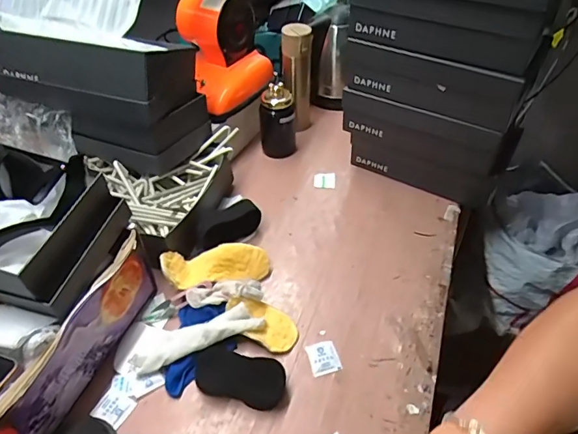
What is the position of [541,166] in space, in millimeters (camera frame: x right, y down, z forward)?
(618, -124, 1103)

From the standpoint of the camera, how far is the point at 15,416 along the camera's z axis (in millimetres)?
522

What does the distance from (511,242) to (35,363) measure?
0.864 m

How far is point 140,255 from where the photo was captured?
0.697m

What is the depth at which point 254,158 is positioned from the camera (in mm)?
988

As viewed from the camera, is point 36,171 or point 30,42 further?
point 30,42

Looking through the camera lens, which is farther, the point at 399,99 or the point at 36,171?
the point at 399,99

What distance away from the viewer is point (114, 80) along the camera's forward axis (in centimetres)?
70.2

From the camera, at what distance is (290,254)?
32.26 inches

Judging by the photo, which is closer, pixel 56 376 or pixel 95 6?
pixel 56 376

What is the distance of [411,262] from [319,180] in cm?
27.0

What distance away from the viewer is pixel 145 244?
2.378 feet

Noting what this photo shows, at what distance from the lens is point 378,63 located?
0.779 m

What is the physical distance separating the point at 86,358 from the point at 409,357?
0.461 m

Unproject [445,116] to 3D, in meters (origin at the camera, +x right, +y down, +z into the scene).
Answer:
(0.269, -0.171, 0.772)

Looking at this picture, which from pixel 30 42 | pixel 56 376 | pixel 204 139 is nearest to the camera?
pixel 56 376

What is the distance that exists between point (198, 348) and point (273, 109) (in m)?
0.506

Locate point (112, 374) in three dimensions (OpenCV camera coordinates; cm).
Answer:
(-26.0, 23.2, 66.3)

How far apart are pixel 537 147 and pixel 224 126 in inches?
29.33

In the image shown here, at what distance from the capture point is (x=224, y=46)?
2.924 ft

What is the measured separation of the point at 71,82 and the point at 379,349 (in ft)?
2.115

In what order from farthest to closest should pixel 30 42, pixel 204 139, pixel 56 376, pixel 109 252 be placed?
1. pixel 204 139
2. pixel 30 42
3. pixel 109 252
4. pixel 56 376

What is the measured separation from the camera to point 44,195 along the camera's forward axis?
61.7 cm
